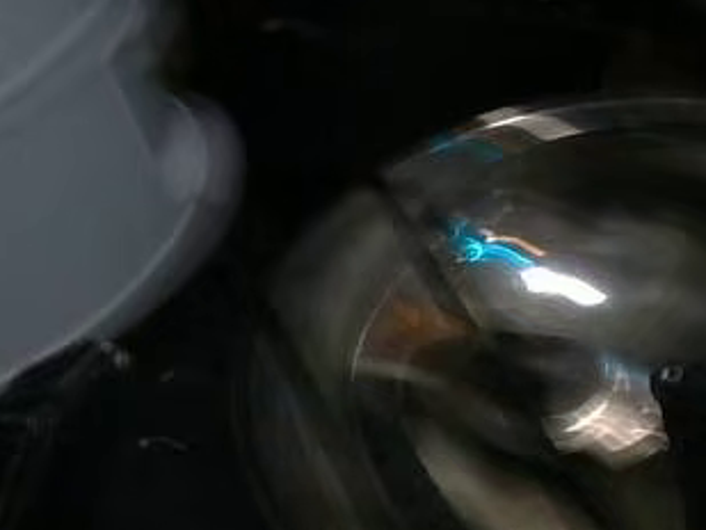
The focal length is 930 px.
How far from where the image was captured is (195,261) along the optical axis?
396mm

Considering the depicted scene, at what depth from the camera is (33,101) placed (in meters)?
0.32

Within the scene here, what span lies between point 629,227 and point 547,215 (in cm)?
1.6

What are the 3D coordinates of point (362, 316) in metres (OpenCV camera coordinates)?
(0.002, 0.012, 0.211)

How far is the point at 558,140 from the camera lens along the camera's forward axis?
198mm

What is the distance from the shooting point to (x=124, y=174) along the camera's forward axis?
1.206 feet

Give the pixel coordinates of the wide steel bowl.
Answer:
(618, 389)

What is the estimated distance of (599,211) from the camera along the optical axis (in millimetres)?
188

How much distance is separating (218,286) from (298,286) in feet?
0.57

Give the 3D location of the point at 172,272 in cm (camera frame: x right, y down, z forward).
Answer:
(-7.7, 0.3, 38.7)

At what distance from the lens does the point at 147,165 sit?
1.246 feet

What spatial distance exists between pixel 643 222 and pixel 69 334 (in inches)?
9.83

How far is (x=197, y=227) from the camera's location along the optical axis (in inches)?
15.74

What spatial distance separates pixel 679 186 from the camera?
190 mm
